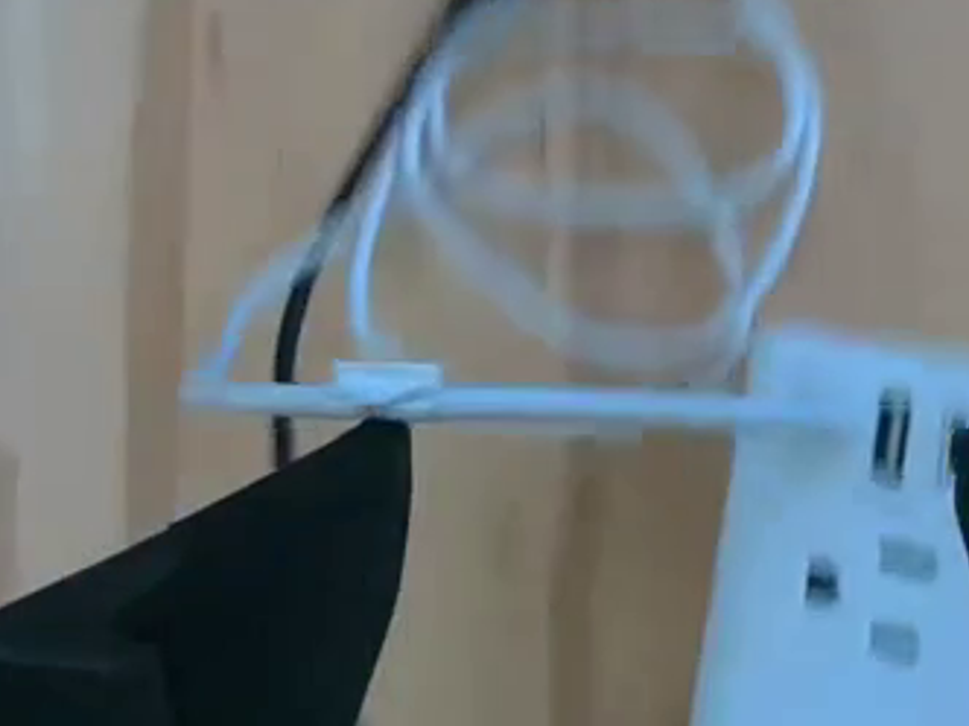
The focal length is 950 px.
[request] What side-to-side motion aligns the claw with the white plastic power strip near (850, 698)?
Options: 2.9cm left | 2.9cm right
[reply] 2.9cm right
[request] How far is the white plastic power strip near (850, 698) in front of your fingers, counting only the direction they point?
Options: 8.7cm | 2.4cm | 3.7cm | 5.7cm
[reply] 2.4cm
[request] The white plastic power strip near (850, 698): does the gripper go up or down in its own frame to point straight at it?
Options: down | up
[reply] down
